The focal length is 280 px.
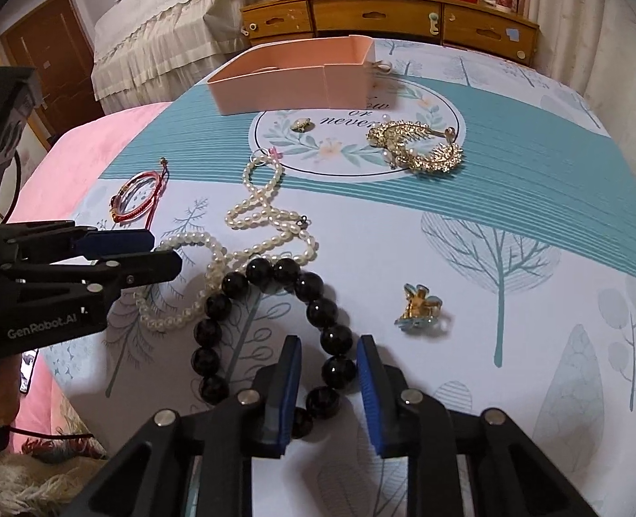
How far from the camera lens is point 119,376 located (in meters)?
0.14

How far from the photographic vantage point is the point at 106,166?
0.57 m

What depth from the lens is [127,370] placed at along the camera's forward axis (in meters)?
0.14

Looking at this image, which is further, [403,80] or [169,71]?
[169,71]

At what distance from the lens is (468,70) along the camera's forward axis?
11.28 inches

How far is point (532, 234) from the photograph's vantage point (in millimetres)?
142

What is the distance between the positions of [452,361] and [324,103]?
0.25 metres

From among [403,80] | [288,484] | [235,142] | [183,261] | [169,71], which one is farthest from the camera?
[169,71]

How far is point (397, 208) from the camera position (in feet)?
0.55

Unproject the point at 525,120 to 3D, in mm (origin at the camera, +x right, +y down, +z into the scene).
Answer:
(220, -152, 210)

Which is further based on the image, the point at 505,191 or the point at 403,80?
the point at 403,80

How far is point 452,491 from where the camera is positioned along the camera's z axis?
0.04m

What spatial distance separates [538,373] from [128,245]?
25.8 cm

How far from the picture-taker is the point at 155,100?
129.8 cm

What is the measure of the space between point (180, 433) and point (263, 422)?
0.081 ft

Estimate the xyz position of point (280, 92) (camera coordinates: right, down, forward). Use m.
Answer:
(-0.039, -0.167, 0.243)

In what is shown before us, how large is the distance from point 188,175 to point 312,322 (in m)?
0.19

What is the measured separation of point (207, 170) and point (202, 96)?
216 millimetres

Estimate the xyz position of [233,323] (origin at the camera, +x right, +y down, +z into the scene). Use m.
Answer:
(-0.047, 0.035, 0.145)

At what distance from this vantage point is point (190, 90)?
0.38 metres

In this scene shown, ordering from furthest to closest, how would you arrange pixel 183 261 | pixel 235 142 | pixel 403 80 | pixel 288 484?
1. pixel 403 80
2. pixel 235 142
3. pixel 183 261
4. pixel 288 484

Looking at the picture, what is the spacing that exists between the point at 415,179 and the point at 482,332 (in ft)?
0.36

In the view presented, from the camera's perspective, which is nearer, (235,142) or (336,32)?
(235,142)
